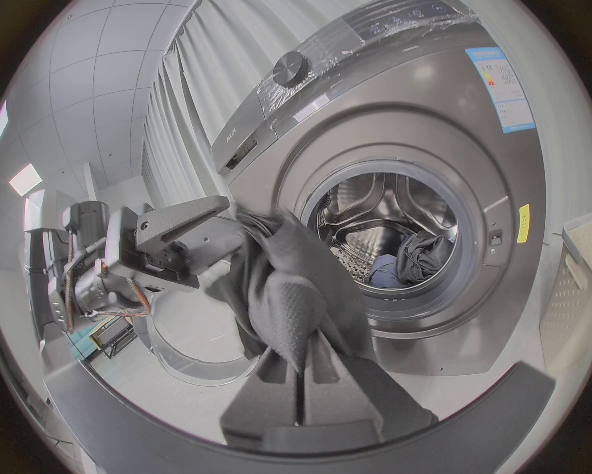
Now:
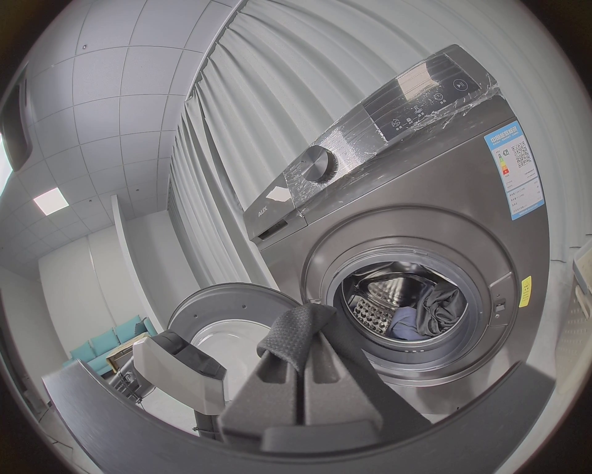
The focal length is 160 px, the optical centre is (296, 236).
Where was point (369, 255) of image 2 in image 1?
[347, 167]
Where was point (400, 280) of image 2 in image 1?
[380, 230]
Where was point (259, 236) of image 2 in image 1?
[227, 165]
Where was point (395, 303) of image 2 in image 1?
[374, 256]
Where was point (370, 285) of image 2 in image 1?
[348, 236]
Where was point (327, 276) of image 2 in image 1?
[300, 199]
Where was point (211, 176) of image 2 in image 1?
[186, 130]
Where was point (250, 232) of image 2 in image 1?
[218, 162]
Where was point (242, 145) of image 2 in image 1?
[221, 95]
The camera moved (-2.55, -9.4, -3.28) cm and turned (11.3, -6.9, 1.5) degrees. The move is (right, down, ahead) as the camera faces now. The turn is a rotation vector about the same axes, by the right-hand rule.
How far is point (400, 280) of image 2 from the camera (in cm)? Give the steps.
Same point in image 1: (380, 230)
Lens distortion: too large to triangulate
Estimated depth: about 53.2 cm
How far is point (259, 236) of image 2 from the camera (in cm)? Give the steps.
Same point in image 1: (227, 165)
Lens distortion: too large to triangulate
Estimated depth: about 43.2 cm
